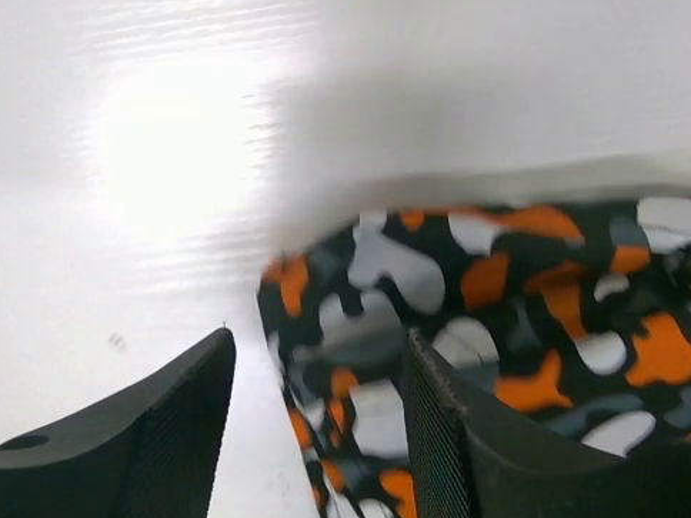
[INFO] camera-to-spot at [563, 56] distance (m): 0.197
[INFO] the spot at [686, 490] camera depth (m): 0.032
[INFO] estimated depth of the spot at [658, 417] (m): 0.177
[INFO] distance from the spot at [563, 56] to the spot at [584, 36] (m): 0.009
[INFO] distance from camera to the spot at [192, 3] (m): 0.196
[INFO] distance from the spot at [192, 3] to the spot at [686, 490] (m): 0.208
